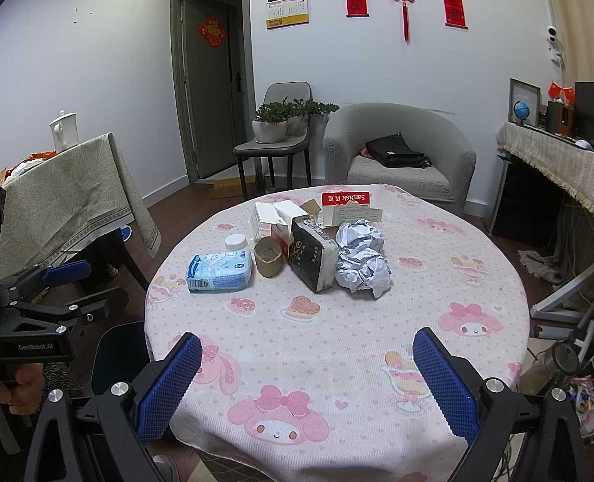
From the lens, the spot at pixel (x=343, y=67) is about 142.1 centimeters away.
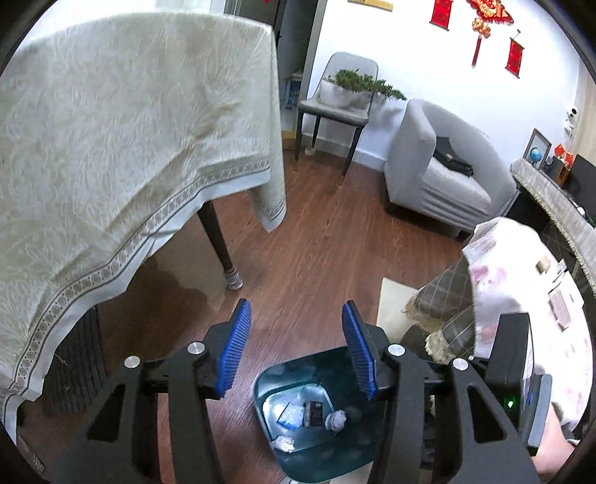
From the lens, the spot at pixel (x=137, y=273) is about 69.8 centimeters away.
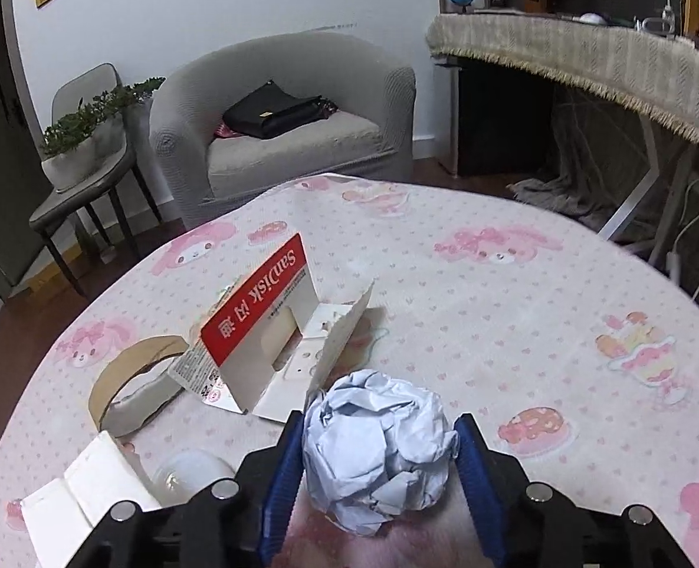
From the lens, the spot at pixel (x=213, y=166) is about 87.2 centimeters away.
